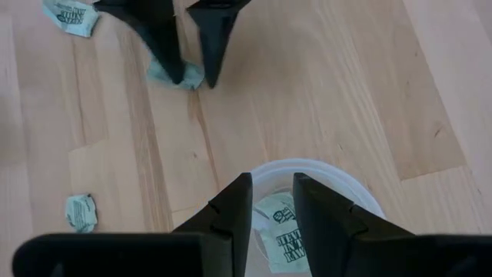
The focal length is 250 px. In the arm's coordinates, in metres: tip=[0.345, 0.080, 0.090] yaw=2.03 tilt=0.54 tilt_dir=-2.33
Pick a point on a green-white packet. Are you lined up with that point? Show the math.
Green-white packet: pixel (74, 15)
Going straight down, the gripper lands at: (284, 180)
Offset right in the image: about -0.207 m
Offset up in the image: about 0.163 m
Image right, in the arm's axes = (cos(yaw), sin(yaw)) = (cos(2.03), sin(2.03)) = (-0.443, 0.896)
Image up, in the arm's axes = (-sin(yaw), cos(yaw)) = (-0.896, -0.443)
Move = offset right * image right + offset up * image up = -0.207 * (-0.443, 0.896) + 0.163 * (-0.896, -0.443) = (-0.054, -0.258) m
Goal = tip + move = (0.345, 0.080) + (-0.054, -0.258) = (0.291, -0.178) m
Length of the move = sqrt((-0.054)^2 + (-0.258)^2) = 0.264 m
Lined up (within 0.02 m)? 0.264 >= 0.02, so no
